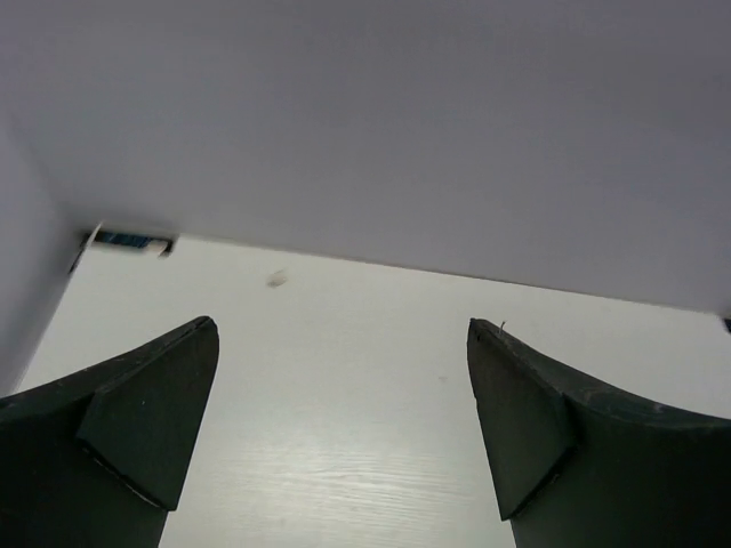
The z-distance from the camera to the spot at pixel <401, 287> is six hundred fifty-nine millimetres.
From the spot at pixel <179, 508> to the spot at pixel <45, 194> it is four hundred twenty-eight millimetres.
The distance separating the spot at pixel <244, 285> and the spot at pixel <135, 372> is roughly five hundred thirty-seven millimetres.
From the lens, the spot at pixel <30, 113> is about four hundred ninety-two millimetres away.
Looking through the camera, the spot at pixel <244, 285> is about six hundred twenty-two millimetres away.
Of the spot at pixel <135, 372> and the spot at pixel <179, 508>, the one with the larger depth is the spot at pixel <179, 508>.
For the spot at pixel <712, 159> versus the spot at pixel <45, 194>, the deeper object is the spot at pixel <45, 194>.
